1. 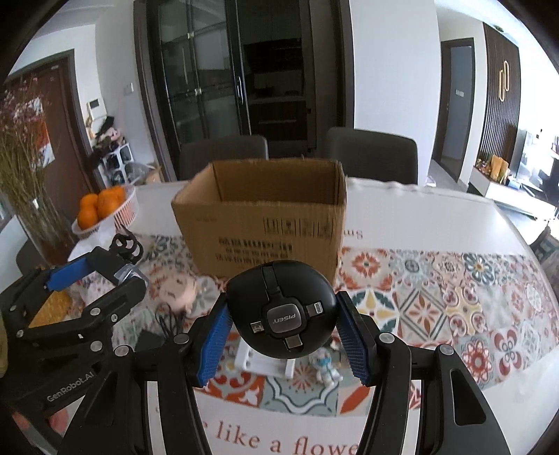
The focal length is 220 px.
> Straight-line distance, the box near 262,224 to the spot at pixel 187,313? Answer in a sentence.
The direct distance between the box near 262,224 and the spot at pixel 187,313 works out to 192 mm.
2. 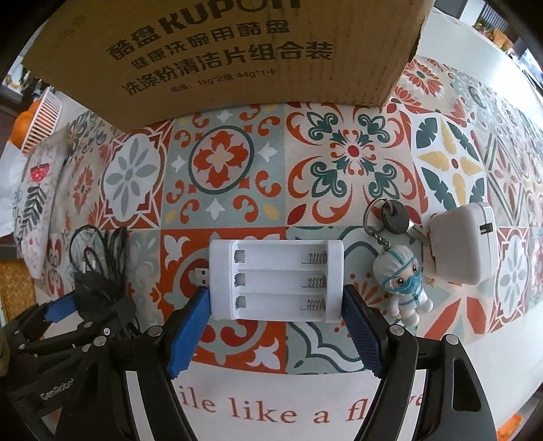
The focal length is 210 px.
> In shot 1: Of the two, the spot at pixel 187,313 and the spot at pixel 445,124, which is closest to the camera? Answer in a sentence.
Between the spot at pixel 187,313 and the spot at pixel 445,124, the lens is nearest to the spot at pixel 187,313.
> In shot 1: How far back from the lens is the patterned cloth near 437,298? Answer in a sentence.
The patterned cloth near 437,298 has a depth from the camera of 285 mm.
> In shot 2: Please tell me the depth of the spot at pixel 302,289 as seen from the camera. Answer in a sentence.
Along the camera's viewing axis, the spot at pixel 302,289 is 112 mm out.
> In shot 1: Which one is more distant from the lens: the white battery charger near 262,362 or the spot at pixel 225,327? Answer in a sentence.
Of the white battery charger near 262,362 and the spot at pixel 225,327, the more distant from the viewpoint is the white battery charger near 262,362.
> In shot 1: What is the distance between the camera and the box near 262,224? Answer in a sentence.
The camera is separated from the box near 262,224 by 256 mm.
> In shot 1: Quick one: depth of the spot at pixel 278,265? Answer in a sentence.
Looking through the camera, the spot at pixel 278,265 is about 105 mm away.
